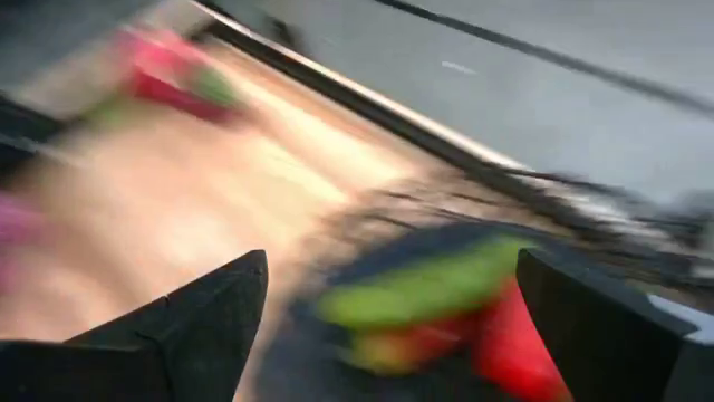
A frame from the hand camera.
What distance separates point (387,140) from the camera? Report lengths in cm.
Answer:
43.6
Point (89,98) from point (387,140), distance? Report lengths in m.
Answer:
0.484
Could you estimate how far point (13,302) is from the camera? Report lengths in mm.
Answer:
396
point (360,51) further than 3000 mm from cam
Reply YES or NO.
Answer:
NO.
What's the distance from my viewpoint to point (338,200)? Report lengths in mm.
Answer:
402
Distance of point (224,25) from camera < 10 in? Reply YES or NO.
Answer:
NO.
